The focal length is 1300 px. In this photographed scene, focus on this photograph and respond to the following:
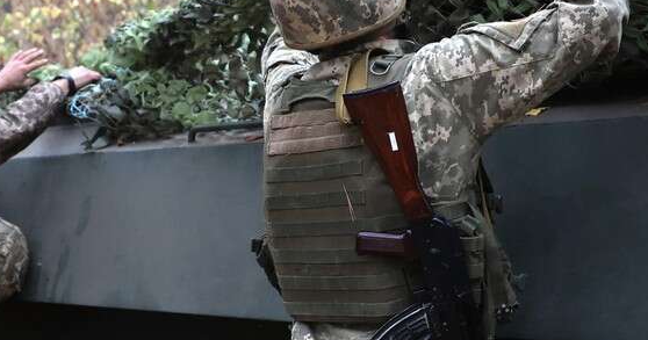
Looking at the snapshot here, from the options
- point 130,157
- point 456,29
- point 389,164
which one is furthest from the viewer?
point 130,157

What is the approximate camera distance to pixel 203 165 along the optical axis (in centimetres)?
386

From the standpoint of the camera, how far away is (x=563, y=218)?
2.97 m

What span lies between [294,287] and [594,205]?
682 mm

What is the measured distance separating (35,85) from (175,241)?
1025 mm

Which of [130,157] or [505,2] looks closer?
[505,2]

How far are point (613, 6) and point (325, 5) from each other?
61 centimetres

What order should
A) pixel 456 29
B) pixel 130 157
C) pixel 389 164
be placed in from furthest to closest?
pixel 130 157 → pixel 456 29 → pixel 389 164

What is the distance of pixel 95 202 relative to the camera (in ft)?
14.2

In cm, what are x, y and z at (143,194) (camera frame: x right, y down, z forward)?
(-57, 8, 411)

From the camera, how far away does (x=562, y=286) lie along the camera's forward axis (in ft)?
9.75

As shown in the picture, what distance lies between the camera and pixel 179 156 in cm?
396

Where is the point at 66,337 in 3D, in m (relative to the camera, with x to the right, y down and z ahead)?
(-0.97, 0.64, 4.87)

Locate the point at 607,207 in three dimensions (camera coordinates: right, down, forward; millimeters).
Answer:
(606, 80, 2883)

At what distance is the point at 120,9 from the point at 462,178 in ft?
38.0

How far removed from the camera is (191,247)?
3.90 metres

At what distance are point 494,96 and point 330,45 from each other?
16.0 inches

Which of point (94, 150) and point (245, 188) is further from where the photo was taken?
point (94, 150)

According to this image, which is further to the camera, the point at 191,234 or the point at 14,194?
the point at 14,194

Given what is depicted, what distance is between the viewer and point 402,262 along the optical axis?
2.82 metres

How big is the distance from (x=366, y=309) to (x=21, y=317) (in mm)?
2526

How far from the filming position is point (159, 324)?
445 cm

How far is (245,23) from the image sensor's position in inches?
155
